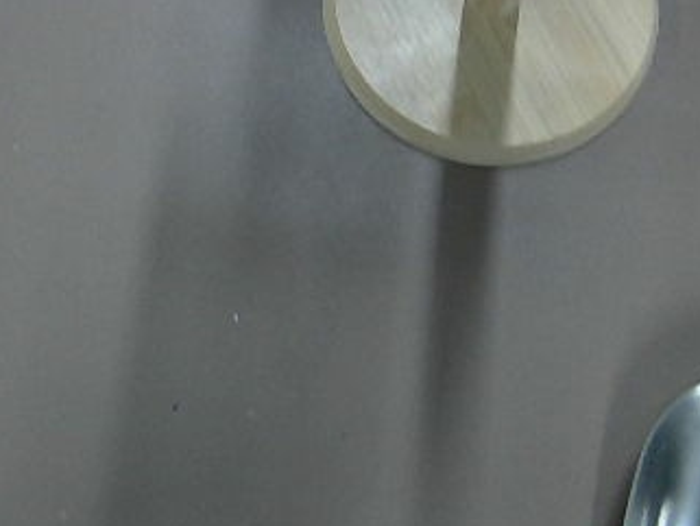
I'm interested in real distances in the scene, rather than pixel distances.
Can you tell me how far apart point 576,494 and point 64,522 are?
20.3 cm

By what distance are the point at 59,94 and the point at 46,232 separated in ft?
0.209

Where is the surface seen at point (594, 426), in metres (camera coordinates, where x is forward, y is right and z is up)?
(0.418, 0.098, -0.066)

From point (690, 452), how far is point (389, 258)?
138 millimetres

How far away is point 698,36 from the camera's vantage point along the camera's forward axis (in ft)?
1.510

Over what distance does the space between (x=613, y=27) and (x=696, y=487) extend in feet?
0.647

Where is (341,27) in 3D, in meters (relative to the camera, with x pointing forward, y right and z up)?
(0.443, -0.004, 0.105)

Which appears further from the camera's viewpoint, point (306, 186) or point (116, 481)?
point (306, 186)

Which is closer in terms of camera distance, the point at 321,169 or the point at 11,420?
the point at 11,420

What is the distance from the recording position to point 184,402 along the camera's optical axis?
41.3 cm

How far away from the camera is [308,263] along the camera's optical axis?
1.407 ft

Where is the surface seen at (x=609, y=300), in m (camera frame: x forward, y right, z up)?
(0.430, 0.108, -0.015)

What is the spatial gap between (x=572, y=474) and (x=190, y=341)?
0.535 feet

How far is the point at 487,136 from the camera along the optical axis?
1.428 ft

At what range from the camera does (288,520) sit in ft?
1.328

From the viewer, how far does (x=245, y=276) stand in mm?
426

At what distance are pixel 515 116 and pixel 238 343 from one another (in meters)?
0.153

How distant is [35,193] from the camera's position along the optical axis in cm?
43.1

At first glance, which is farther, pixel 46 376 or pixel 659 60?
pixel 659 60

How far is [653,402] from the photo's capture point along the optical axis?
1.384ft

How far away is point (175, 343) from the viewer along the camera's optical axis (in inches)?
16.48
